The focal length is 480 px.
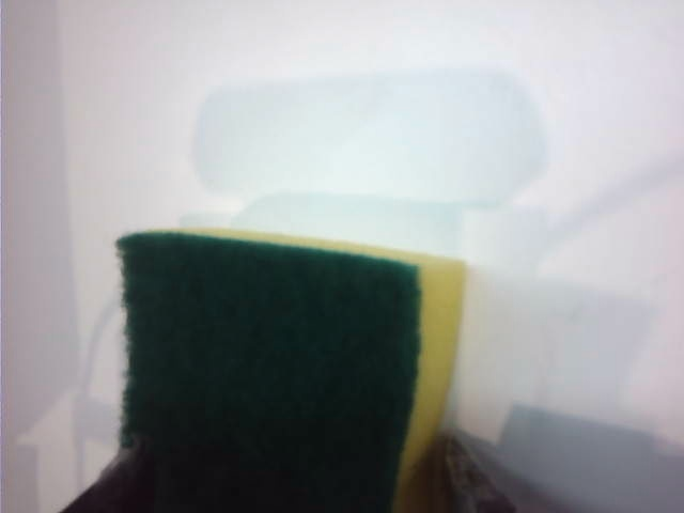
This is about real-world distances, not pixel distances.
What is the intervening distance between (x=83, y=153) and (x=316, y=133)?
0.09 metres

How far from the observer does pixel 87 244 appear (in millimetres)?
164

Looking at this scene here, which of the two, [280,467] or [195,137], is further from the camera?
[195,137]

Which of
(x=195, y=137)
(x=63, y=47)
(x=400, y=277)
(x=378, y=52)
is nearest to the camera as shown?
(x=400, y=277)

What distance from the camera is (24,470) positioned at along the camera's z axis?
0.610 feet

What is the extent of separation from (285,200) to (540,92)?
0.210 feet

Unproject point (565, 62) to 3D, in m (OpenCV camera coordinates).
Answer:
(0.042, -0.037, 0.094)

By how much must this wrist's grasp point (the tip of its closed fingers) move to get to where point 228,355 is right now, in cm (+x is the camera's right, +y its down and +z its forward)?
(-1.6, -1.6, 0.5)

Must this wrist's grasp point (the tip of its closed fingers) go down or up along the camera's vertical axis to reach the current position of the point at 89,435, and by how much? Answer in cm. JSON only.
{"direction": "down", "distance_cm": 2.4}

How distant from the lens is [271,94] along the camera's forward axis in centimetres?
12.7

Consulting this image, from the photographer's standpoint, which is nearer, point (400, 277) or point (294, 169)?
point (400, 277)

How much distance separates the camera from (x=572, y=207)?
0.309 ft

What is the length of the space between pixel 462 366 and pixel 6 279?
177mm

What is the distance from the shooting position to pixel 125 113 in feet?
0.50

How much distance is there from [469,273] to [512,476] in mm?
43

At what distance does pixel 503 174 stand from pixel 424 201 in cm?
1.8

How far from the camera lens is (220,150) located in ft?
0.45

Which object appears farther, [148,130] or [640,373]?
[148,130]

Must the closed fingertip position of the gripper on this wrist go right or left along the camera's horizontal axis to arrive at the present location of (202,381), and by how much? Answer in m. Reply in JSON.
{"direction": "left", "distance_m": 0.022}

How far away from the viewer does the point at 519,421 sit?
0.328 ft

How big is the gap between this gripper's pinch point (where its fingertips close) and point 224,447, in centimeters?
1.8

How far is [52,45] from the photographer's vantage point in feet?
0.56

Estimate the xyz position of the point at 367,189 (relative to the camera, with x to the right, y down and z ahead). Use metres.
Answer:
(0.004, -0.015, 0.115)

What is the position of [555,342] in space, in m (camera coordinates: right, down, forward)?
(0.041, 0.017, 0.096)

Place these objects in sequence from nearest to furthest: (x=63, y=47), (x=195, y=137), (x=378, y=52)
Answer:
(x=378, y=52), (x=195, y=137), (x=63, y=47)

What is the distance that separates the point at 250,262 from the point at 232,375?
24 mm

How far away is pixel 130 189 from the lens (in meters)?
0.15
